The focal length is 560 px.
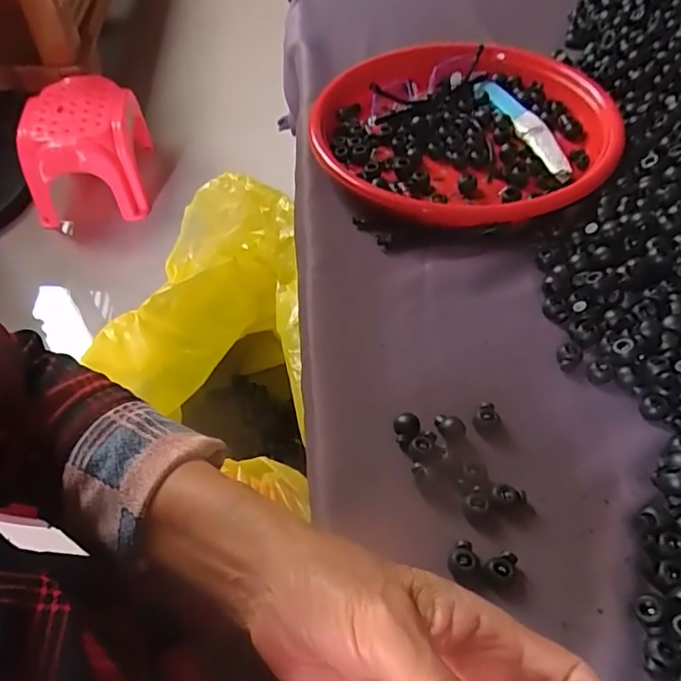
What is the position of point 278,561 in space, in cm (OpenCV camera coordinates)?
(-2.6, 9.0, 21.5)

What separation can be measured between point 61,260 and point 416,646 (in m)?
1.50

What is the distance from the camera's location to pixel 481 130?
0.55 metres

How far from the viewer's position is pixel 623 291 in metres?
0.41

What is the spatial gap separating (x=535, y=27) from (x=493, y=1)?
7.0cm

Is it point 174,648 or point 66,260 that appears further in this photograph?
point 66,260

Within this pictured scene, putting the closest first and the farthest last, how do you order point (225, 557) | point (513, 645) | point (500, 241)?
1. point (513, 645)
2. point (225, 557)
3. point (500, 241)

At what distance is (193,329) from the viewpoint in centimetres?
56.0

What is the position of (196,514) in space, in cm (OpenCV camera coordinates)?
(-6.8, 8.1, 24.7)

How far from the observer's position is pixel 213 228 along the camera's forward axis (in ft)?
2.28

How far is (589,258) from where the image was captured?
1.428 feet

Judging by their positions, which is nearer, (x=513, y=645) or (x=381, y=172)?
(x=513, y=645)

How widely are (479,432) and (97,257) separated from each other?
1.26m

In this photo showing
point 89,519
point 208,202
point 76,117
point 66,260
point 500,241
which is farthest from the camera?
point 66,260

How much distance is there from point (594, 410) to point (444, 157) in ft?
0.87

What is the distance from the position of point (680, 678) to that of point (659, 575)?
1.90 inches

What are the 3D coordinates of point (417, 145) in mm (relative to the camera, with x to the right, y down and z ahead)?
(64, -168, 528)

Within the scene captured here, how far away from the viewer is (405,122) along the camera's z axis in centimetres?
54.4

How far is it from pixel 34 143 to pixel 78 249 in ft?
0.86

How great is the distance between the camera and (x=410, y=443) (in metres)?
0.34

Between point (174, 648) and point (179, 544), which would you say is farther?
point (174, 648)

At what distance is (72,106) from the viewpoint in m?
1.26

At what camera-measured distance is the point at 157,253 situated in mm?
1355
